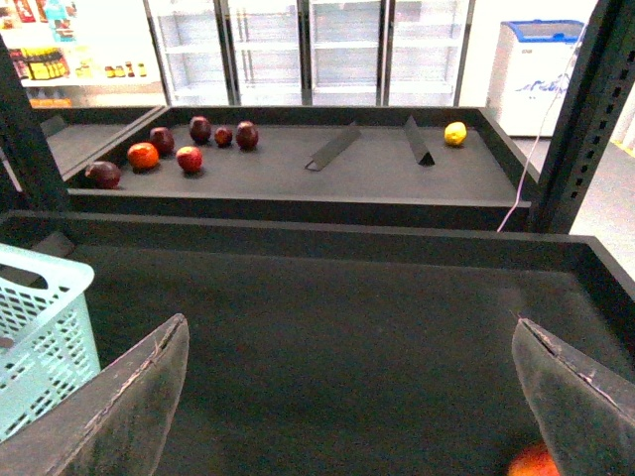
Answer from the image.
Prompt: I want to know how far the spot at pixel (119, 456) is from the camera. I need it in m.
Response: 0.070m.

Prompt: What's the camera-distance offset of the spot at pixel (160, 178) beyond the spot at pixel (594, 440) (m)?
Response: 1.036m.

Prompt: What's the depth of the spot at pixel (34, 134) in this frame (m)?
Response: 0.815m.

Prompt: What distance separates the spot at pixel (595, 258) from the camera (m)?
Response: 0.680m.

Prompt: how far away is the spot at pixel (586, 47) from the camera in this shot
I need it in m.
Response: 0.602m.

Prompt: Distance of the spot at pixel (352, 374) from the lens (m)?
Response: 0.566m.

Prompt: Compute the norm of the vector from the spot at pixel (34, 134) to the spot at pixel (160, 178). I need it in m.
Response: 0.333m.

